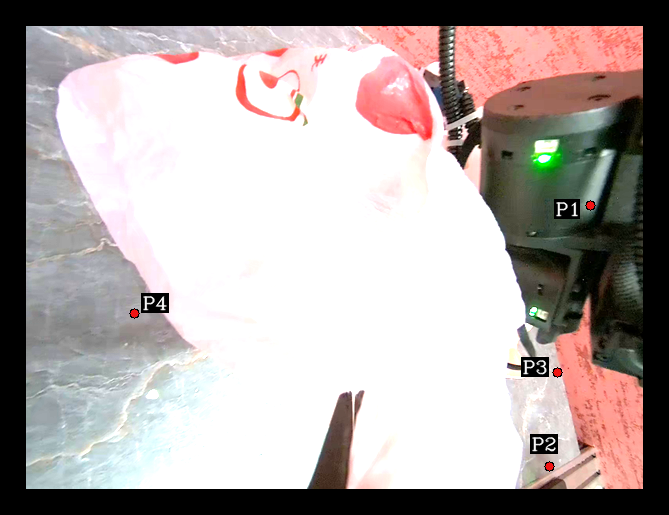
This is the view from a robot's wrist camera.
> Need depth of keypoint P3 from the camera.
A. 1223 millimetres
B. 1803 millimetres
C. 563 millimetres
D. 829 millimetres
C. 563 millimetres
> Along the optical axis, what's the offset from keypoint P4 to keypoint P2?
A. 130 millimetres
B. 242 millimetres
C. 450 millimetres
B. 242 millimetres
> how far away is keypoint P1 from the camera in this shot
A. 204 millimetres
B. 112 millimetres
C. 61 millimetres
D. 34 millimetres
B. 112 millimetres
